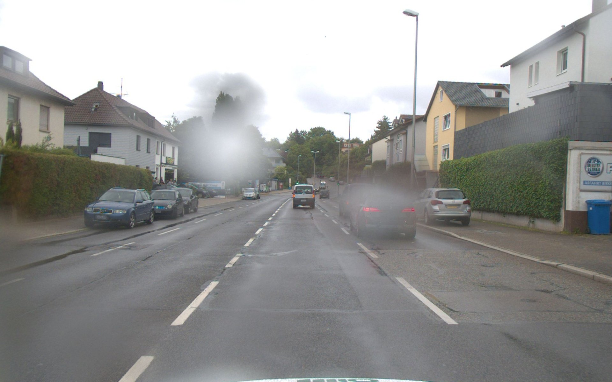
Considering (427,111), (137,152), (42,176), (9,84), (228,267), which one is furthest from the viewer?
(427,111)

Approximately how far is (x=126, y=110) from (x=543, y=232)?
143 ft

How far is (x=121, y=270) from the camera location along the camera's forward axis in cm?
978

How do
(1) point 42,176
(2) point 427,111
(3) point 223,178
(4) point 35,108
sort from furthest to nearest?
(3) point 223,178 > (2) point 427,111 > (4) point 35,108 > (1) point 42,176

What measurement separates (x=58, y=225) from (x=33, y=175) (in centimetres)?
203

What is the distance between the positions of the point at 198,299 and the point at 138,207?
14.3 m

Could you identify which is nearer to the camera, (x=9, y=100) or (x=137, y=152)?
(x=9, y=100)

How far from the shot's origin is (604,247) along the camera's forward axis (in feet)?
42.8

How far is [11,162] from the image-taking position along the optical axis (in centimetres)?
1816

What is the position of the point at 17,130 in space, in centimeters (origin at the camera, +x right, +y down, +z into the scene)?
(-1655, -308, 2902)

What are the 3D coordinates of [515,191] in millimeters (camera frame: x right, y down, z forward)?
(8154, 149, 20557)

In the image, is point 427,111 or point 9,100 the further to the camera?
point 427,111

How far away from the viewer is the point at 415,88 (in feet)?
88.4

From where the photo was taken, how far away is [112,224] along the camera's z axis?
62.9 feet

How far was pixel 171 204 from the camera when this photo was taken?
25554mm

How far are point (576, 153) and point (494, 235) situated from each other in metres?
3.70

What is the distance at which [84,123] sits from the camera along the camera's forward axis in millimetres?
47602

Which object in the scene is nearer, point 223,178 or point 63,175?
point 63,175

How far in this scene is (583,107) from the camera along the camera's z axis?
17194 mm

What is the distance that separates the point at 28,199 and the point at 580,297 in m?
18.2

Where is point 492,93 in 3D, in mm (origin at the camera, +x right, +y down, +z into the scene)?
(17990, -8932, 51079)

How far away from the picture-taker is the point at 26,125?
30.0 metres

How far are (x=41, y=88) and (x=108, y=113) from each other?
54.9ft
